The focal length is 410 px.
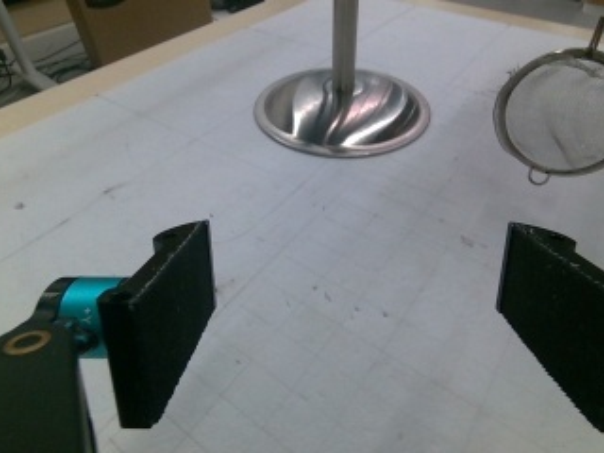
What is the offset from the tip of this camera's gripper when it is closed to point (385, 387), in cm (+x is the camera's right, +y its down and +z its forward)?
(2.4, 6.5, 6.9)

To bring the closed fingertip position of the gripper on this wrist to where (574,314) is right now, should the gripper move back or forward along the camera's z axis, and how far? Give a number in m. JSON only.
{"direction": "back", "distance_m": 0.038}

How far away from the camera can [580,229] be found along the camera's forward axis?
0.246m

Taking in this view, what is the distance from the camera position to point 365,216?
0.260 metres

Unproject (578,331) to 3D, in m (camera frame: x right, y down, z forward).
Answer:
(0.052, 0.020, 0.074)

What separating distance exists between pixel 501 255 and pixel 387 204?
75mm

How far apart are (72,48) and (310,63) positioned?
207.4 centimetres

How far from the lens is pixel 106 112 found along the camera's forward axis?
36.0 cm

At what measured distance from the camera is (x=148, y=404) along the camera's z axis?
72 millimetres

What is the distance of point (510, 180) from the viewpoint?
0.281 meters

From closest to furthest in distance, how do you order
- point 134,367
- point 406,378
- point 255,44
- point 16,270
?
point 134,367 → point 406,378 → point 16,270 → point 255,44

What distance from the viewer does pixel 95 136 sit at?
0.333 metres

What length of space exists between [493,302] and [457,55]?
0.318 m

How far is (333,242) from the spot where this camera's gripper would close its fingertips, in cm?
13.2

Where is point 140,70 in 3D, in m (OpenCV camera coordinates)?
(-0.163, -0.158, 0.419)

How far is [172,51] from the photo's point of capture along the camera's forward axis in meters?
0.451

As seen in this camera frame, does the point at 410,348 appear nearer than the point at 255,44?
Yes

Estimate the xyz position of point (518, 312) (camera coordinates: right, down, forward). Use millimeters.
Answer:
(52, 21, 96)

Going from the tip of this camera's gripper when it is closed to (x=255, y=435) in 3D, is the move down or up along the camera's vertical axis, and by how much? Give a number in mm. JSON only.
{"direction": "down", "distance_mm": 79}

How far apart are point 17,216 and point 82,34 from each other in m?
1.706

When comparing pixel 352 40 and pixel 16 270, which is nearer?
pixel 16 270

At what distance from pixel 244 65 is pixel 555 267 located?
0.395 m

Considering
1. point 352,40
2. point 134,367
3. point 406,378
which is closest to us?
point 134,367

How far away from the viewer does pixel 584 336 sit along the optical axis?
7.3 centimetres

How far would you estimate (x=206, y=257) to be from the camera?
3.93 inches

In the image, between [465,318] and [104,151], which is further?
[104,151]

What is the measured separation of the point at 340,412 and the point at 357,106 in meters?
0.245
